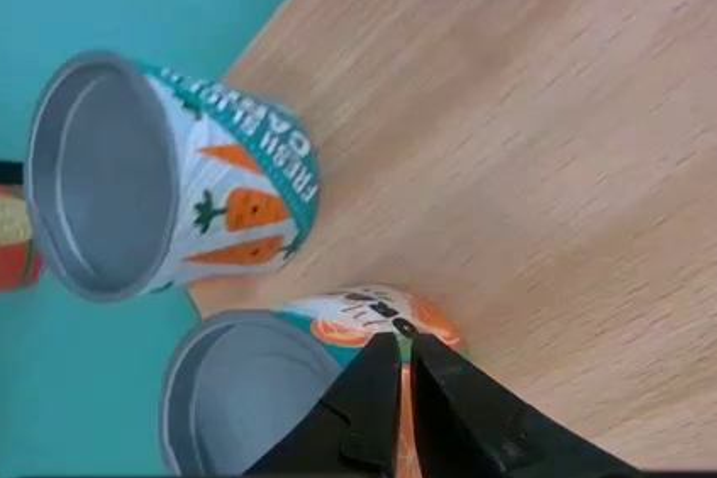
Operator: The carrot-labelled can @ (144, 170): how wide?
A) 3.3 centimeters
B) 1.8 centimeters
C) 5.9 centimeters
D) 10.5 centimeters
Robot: C
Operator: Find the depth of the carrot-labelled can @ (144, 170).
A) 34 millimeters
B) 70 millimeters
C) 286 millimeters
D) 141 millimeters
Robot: D
